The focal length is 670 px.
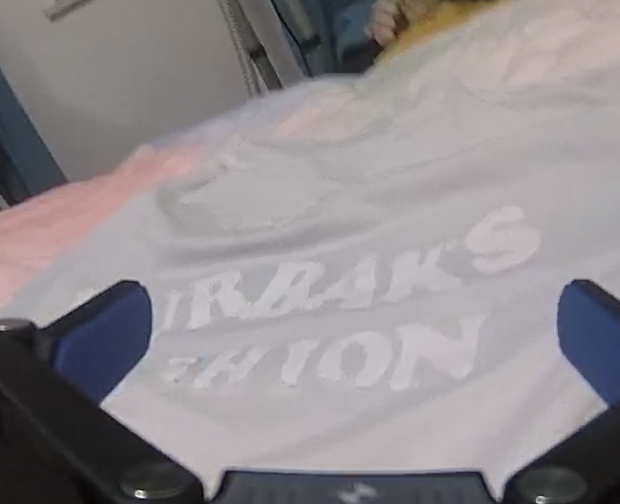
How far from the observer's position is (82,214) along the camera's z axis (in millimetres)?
669

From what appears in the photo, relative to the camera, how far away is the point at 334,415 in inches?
12.00

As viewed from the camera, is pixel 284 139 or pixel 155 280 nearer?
pixel 155 280

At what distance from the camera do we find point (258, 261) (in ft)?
1.495

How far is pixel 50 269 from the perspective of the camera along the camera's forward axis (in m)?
0.544

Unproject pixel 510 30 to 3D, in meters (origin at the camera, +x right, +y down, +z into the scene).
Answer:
(0.189, -0.205, 0.586)

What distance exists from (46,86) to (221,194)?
161.1cm

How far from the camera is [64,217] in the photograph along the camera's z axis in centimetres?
68.1

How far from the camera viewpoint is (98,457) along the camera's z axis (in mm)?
69

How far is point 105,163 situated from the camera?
2007 mm

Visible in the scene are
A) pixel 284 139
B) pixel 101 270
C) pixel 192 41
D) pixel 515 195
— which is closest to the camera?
pixel 515 195

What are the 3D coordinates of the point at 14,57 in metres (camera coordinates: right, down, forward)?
(-0.920, -0.564, 1.863)

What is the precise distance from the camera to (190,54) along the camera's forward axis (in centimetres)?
177.3

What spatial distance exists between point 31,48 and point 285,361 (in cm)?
183.0

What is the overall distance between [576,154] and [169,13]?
5.184ft

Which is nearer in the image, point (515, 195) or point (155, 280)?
point (515, 195)

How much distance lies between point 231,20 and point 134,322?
54.08 inches

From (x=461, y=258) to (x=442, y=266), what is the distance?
0.036 feet

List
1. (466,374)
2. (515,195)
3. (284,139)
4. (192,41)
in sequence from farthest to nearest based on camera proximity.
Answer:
1. (192,41)
2. (284,139)
3. (515,195)
4. (466,374)

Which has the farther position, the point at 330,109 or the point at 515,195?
the point at 330,109

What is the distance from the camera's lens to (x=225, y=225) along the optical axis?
51.1cm

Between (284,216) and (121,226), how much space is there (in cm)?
14.3

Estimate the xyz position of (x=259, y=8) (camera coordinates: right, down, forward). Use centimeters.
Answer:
(-12.4, -56.5, 149.5)
